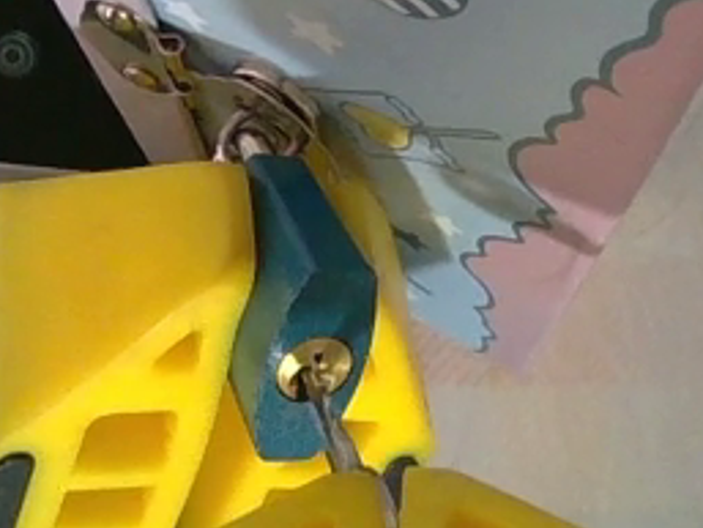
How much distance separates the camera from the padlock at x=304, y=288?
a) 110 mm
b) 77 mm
a
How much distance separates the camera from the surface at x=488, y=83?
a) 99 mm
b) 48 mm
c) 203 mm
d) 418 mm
a
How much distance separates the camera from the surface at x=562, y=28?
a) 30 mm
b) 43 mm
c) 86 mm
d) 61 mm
c
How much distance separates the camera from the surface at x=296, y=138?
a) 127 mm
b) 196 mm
a
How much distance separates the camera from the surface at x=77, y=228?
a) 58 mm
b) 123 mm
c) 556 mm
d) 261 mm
b
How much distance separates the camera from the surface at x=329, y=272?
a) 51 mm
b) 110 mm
b
